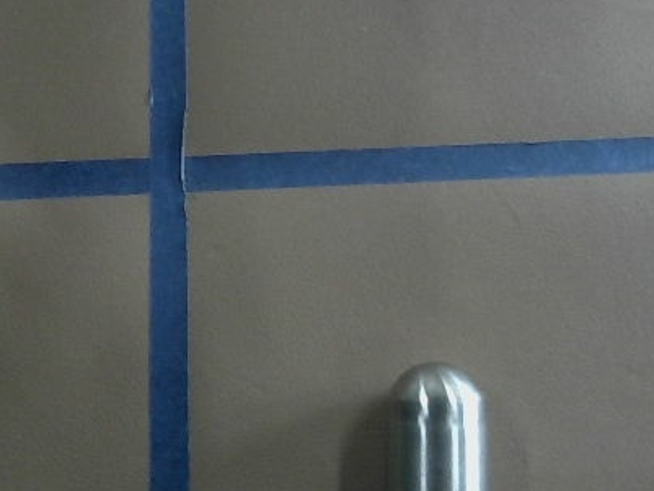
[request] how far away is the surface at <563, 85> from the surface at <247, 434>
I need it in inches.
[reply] 5.0 inches
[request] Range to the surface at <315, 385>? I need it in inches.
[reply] 7.8 inches
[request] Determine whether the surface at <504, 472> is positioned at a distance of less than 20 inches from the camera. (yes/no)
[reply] yes
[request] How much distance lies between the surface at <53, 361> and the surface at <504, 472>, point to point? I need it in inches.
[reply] 4.7 inches
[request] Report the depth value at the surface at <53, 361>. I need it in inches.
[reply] 7.9 inches
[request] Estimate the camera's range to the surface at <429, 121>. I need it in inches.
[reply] 8.1 inches
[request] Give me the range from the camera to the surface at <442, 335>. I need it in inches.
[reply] 7.8 inches
